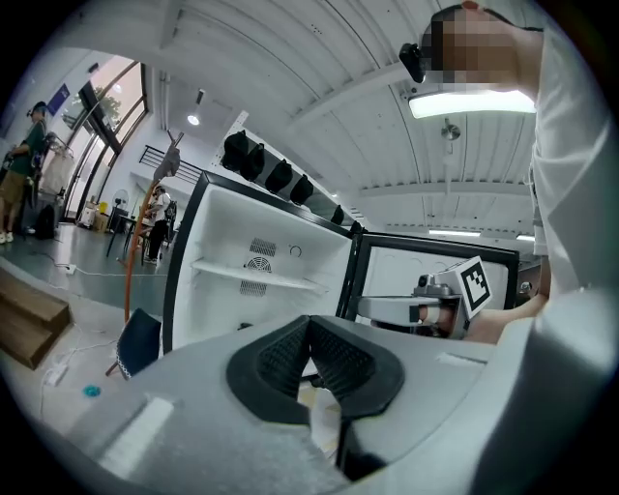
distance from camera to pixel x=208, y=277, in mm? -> approximately 398 millimeters
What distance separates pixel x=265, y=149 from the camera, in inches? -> approximately 36.3 inches
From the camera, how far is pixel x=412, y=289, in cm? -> approximately 28.6 centimeters
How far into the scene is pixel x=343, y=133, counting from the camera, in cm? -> approximately 172.3 centimeters
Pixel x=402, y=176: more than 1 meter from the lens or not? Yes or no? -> yes
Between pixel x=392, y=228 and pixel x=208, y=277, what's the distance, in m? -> approximately 4.740 meters
